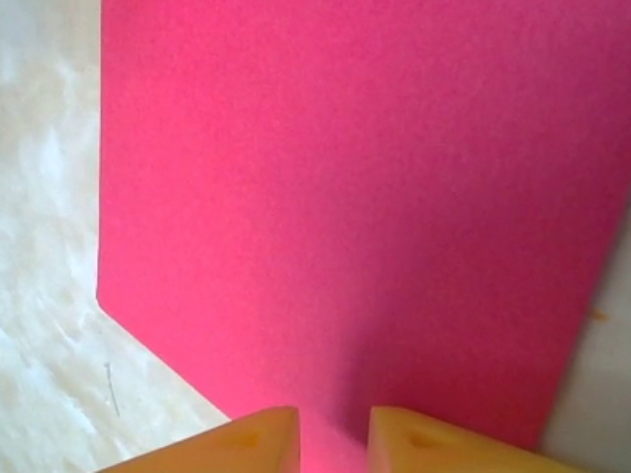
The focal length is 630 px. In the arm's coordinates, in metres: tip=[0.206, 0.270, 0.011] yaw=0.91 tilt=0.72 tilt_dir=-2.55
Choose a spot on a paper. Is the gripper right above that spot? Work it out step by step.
Paper: pixel (414, 96)
Where the gripper would land: (349, 428)
Offset right in the picture ~ 0.011 m
Offset up in the picture ~ 0.051 m
Picture right, in the arm's axes = (cos(yaw), sin(yaw)) = (cos(0.91), sin(0.91)) = (0.614, 0.790)
Picture up, in the arm's axes = (-sin(yaw), cos(yaw)) = (-0.790, 0.614)
Move = offset right * picture right + offset up * picture up = 0.011 * (0.614, 0.790) + 0.051 * (-0.790, 0.614) = (-0.034, 0.040) m
Target = tip + move = (0.206, 0.270) + (-0.034, 0.040) = (0.172, 0.310) m
Distance to move = sqrt((-0.034)**2 + 0.040**2) = 0.052 m
Lined up (within 0.02 m)? 0.052 >= 0.02, so no
